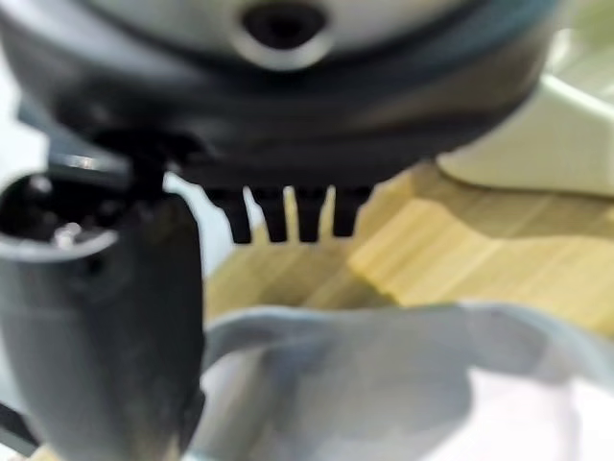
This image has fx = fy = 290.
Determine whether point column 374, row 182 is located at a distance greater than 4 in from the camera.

No

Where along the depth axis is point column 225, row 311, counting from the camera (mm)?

Estimated at 254 mm.

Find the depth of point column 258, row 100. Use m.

0.048 m from the camera.

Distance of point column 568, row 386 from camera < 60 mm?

No

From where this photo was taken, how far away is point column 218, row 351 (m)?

Approximately 0.168 m.

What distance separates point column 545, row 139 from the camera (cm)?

I'd say 13.4 cm.

